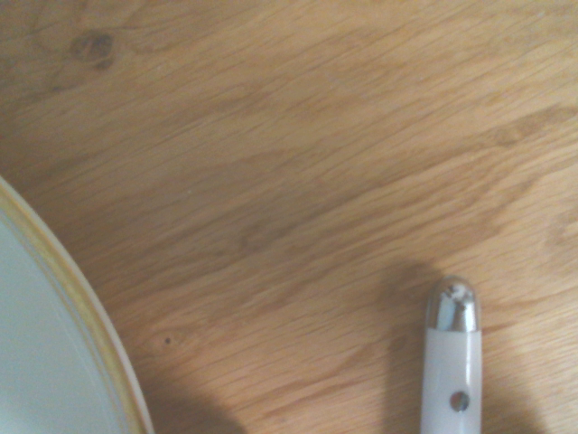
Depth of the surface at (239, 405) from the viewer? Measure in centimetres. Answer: In camera coordinates, the surface at (239, 405) has a depth of 14.3 centimetres.
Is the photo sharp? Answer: No, the photo is somewhat soft and grainy.
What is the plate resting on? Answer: The plate is resting on a wooden surface.
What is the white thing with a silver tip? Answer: It looks like the handle of a piece of cutlery, with a metal cap and a rivet.
